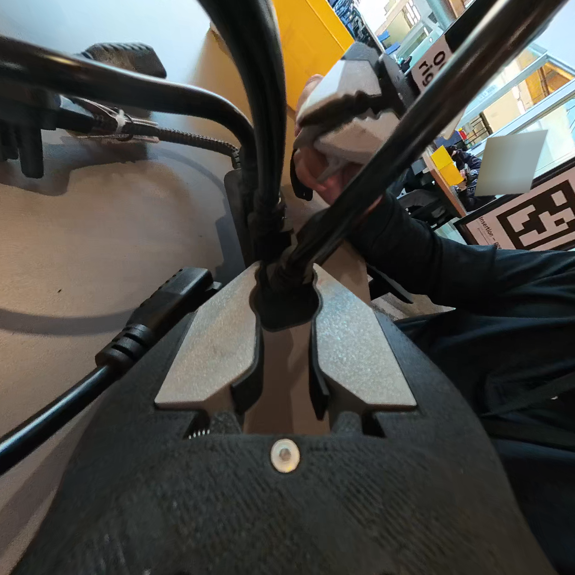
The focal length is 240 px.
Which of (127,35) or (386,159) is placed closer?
(386,159)

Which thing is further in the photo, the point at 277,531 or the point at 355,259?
the point at 355,259

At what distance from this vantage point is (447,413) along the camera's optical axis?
0.061 metres

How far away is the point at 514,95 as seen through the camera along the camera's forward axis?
397.3 cm

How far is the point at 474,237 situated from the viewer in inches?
28.94

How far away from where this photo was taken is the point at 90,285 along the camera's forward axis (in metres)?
0.124

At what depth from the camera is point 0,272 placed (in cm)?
10.5

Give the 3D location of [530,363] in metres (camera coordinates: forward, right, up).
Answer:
(0.276, 0.278, -0.087)

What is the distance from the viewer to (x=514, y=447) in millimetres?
254

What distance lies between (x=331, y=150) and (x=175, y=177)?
0.409 ft

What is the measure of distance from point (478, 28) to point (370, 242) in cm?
29.8

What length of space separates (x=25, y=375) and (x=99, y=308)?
0.122 feet

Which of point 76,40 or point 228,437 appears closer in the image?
point 228,437

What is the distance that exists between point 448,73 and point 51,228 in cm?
17.2

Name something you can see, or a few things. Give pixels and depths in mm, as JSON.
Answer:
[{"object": "black plug", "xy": [284, 306], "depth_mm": 134}, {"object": "power strip", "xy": [236, 214], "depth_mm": 151}]

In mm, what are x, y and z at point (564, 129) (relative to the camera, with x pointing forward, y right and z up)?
(3585, 4119, 2343)

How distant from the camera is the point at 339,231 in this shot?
0.080 meters

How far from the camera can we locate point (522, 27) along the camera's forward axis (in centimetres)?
4.5
